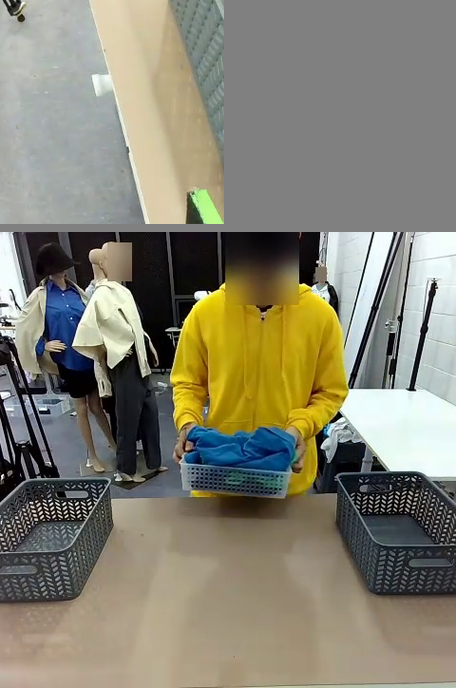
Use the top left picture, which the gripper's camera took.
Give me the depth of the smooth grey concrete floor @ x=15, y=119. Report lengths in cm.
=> Roughly 124.9 centimetres.
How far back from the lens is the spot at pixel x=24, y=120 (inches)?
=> It's 49.1 inches away.
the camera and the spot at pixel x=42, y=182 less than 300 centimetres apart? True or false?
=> true
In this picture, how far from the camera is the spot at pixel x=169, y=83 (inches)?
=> Maybe 14.0 inches.
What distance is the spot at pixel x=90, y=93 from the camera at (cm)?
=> Looks like 127.2 centimetres.
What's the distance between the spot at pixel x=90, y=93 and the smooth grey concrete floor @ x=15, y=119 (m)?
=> Somewhere around 0.297 metres.
